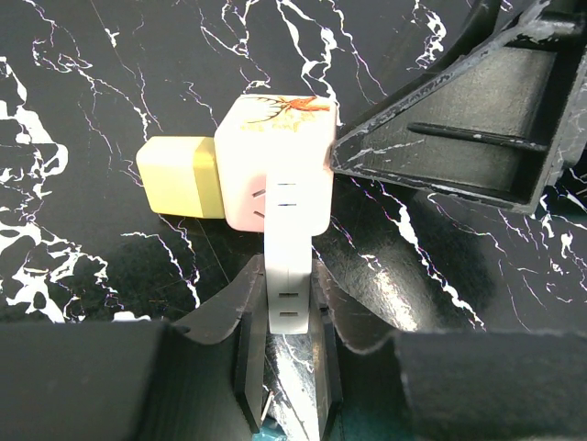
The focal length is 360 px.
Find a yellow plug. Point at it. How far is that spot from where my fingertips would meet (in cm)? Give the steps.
Where the fingertips would meet: at (290, 270), depth: about 14.9 cm
Yellow plug: at (178, 170), depth: about 17.5 cm
Forward = object depth - fingertip depth = 17.5 - 14.9 = 2.6 cm
Right of the fingertips: about -5.5 cm
Down from the fingertips: about -4.5 cm
Distance = sqrt(forward^2 + right^2 + down^2) = sqrt(2.6^2 + (-5.5)^2 + (-4.5)^2) = 7.6 cm
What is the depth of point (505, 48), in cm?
13.0
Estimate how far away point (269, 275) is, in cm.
12.7
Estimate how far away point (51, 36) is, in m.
0.238
